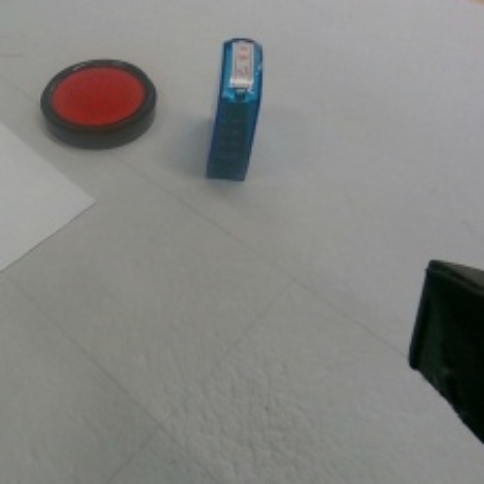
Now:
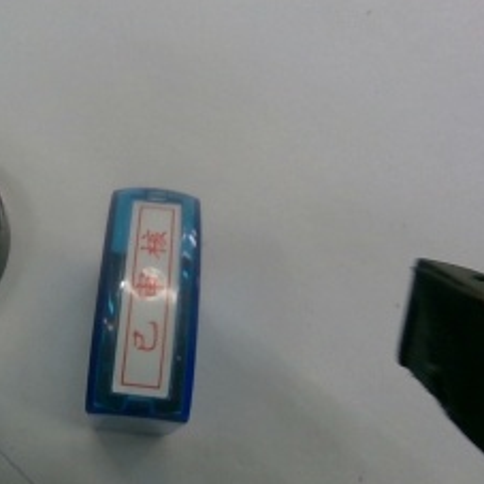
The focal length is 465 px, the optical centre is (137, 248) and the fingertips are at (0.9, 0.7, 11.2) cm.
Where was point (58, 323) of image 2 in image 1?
[184, 140]
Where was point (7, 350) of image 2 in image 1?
[158, 149]
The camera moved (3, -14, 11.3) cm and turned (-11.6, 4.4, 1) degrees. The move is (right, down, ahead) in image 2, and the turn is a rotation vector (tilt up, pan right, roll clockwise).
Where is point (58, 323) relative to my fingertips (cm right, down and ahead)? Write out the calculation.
Same point in image 1: (184, 140)
Lens distortion: small
Without the rotation = (184, 140) rotated by (11.6, -4.4, -1) degrees = (147, 35)
Parallax in y = 35 − 323 = -288 px
Pixels from centre = 35 − 248 = -213 px
Depth = (focal length × move down − pixels from centre × move ahead) / parallax = (465 × (-14) − (-213) × 11.3) / (-288) = (-6510 − (-2406.9)) / (-288) = -4103.1 / (-288) = 14.2 cm
Right of the camera = (x − centre x) × depth / focal length = (58 − 137) × 14.2 / 465 = -2.4 cm
Down from the camera = (y − centre y) × depth / focal length = (323 − 248) × 14.2 / 465 = 2.3 cm
Offset = (right, down, depth) − fingertips = (-2.4, 2.3, 14.2) − (0.9, 0.7, 11.2) = (-3.3, 1.6, 3.0) cm
Would the fingertips close on that exact spot? no
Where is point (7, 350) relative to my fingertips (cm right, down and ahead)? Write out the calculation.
Same point in image 1: (158, 149)
Lens distortion: small
Without the rotation = (158, 149) rotated by (11.6, -4.4, -1) degrees = (120, 45)
Parallax in y = 45 − 350 = -305 px
Pixels from centre = 45 − 248 = -203 px
Depth = (focal length × move down − pixels from centre × move ahead) / parallax = (465 × (-14) − (-203) × 11.3) / (-305) = (-6510 − (-2293.9)) / (-305) = -4216.1 / (-305) = 13.8 cm
Right of the camera = (x − centre x) × depth / focal length = (7 − 137) × 13.8 / 465 = -3.9 cm
Down from the camera = (y − centre y) × depth / focal length = (350 − 248) × 13.8 / 465 = 3.0 cm
Offset = (right, down, depth) − fingertips = (-3.9, 3.0, 13.8) − (0.9, 0.7, 11.2) = (-4.8, 2.3, 2.6) cm
Would the fingertips close on that exact spot? no
